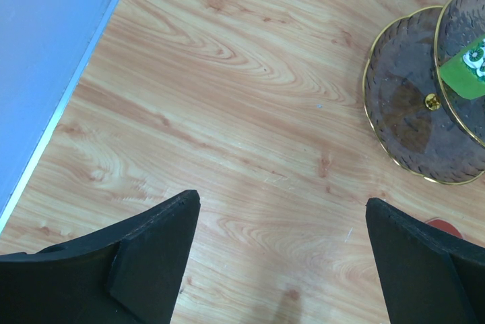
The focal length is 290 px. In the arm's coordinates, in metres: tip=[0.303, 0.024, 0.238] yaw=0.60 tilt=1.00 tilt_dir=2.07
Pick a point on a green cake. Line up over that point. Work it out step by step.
Green cake: at (473, 71)
Going straight down, the gripper lands at: (257, 200)
Error right in the picture ≈ 0.185 m
Error up in the picture ≈ 0.120 m
Picture right, in the arm's axes = (cos(yaw), sin(yaw)) = (cos(0.60), sin(0.60)) = (0.825, 0.565)
Picture up, in the arm's axes = (-sin(yaw), cos(yaw)) = (-0.565, 0.825)
Move = error right × picture right + error up × picture up = 0.185 × (0.825, 0.565) + 0.120 × (-0.565, 0.825) = (0.085, 0.204) m
Target = tip + move = (0.303, 0.024) + (0.085, 0.204) = (0.388, 0.228) m
Length of the move = √(0.085² + 0.204²) = 0.221 m
Lined up to begin with (within 0.02 m)? 0.221 ≥ 0.02, so no
